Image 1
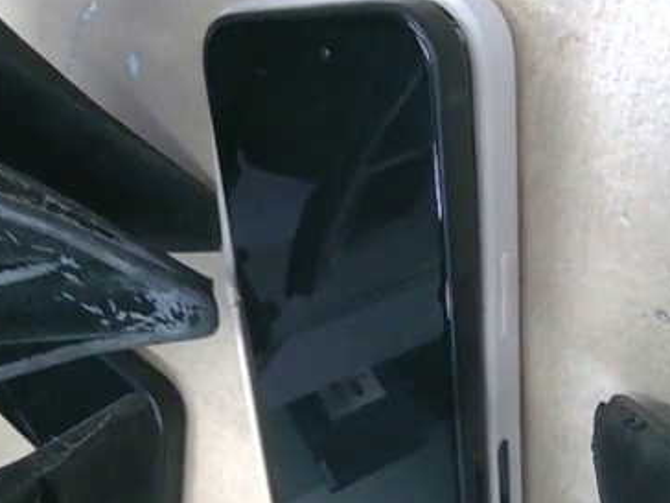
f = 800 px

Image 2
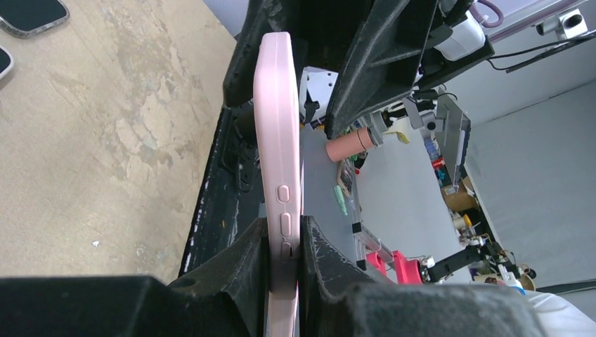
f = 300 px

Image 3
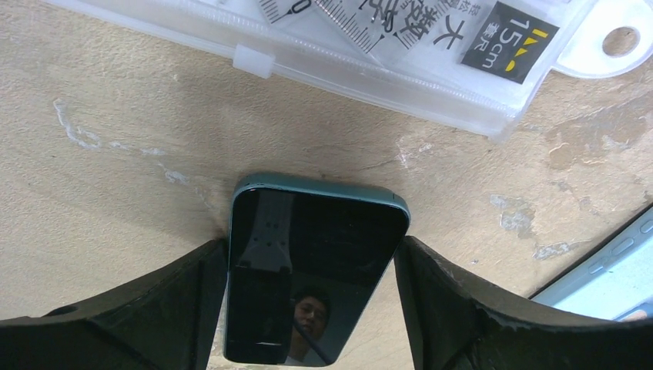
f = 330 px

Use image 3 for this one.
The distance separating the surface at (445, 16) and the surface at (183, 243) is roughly 134mm.
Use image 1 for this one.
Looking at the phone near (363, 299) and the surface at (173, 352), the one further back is the surface at (173, 352).
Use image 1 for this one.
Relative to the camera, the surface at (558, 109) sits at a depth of 144mm.
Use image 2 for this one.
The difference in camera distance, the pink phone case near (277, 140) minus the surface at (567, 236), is -2386mm.
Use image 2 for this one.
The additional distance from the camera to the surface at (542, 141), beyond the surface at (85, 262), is 2558mm.
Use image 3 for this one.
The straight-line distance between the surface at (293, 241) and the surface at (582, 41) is 119mm.
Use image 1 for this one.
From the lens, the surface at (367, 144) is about 148mm away.
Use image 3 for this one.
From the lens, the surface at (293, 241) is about 136mm away.
